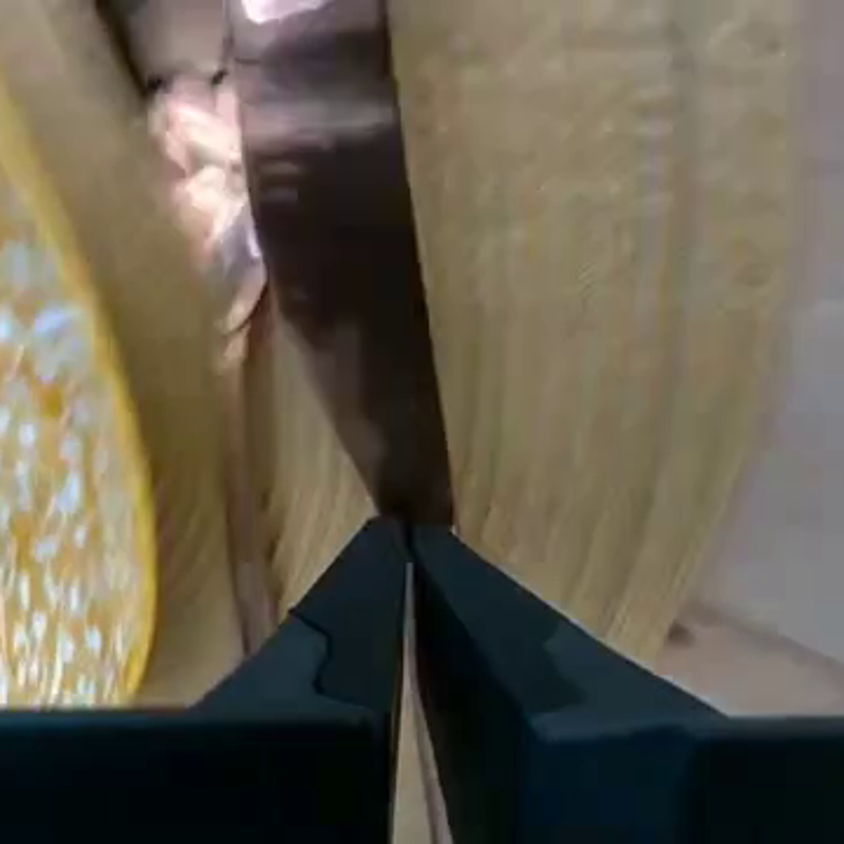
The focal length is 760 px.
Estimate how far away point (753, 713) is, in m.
0.11
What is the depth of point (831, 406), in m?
0.09
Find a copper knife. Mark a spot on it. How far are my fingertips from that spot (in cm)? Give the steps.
Where the fingertips would meet: at (406, 554), depth ≈ 10.9 cm
Copper knife: at (324, 259), depth ≈ 10.3 cm
Forward = object depth - fingertip depth = 10.3 - 10.9 = -0.6 cm
Right of the fingertips ≈ -1.2 cm
Down from the fingertips ≈ -4.1 cm
Straight-line distance = √(forward² + right² + down²) = √((-0.6)² + (-1.2)² + (-4.1)²) = 4.3 cm
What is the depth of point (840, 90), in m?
0.07
